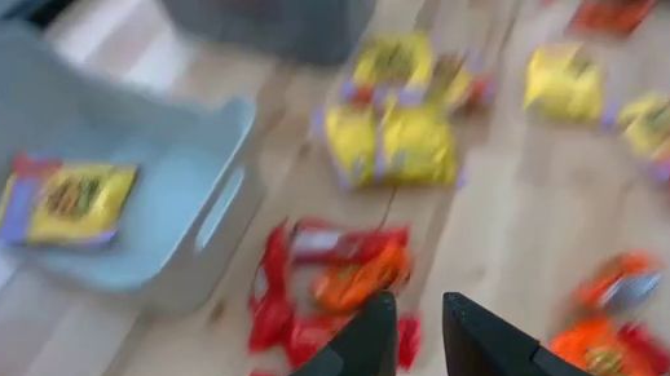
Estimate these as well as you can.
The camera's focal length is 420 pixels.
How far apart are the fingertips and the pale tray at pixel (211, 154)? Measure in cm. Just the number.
27.3
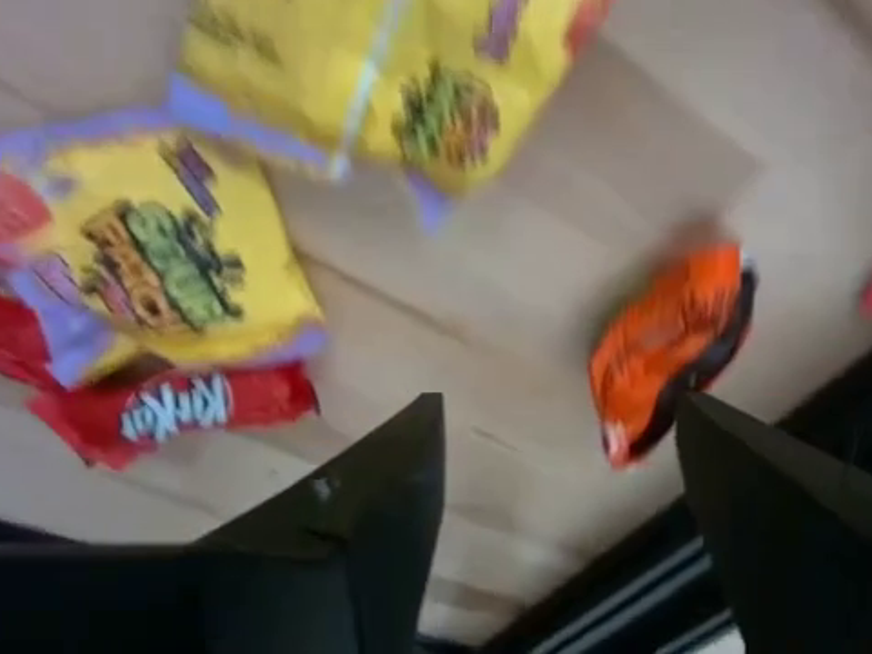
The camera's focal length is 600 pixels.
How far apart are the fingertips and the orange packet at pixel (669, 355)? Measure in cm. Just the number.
7.7
